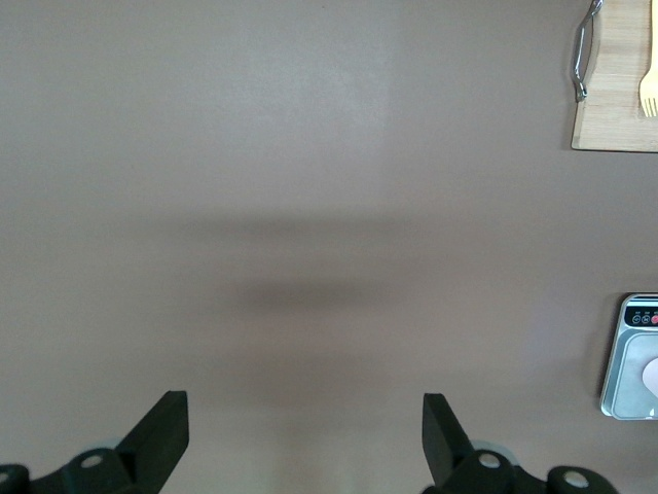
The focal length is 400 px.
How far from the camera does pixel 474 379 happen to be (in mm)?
603

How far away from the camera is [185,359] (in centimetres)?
56.4

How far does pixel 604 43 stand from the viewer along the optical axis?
19.15 inches

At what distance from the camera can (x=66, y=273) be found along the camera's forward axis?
0.521 m

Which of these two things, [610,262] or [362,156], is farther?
[610,262]

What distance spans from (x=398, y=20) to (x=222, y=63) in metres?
0.213

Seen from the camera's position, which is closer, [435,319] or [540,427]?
[435,319]

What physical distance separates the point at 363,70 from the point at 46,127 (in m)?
0.386

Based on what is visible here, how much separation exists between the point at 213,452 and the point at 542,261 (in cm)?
56.5

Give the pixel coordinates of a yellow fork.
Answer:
[648,92]

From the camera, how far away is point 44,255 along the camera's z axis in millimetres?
513

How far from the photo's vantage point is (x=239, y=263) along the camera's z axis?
1.747 ft

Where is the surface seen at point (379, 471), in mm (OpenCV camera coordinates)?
(77, 355, 639)

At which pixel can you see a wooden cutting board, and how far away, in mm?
(617, 104), 505 mm

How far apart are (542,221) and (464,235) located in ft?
0.362

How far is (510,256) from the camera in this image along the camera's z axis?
554 mm

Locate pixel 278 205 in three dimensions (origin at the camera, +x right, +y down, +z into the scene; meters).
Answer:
(-0.070, -0.059, 0.515)

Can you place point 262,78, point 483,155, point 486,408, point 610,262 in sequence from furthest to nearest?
point 486,408 → point 610,262 → point 483,155 → point 262,78

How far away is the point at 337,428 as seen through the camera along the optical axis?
611 millimetres
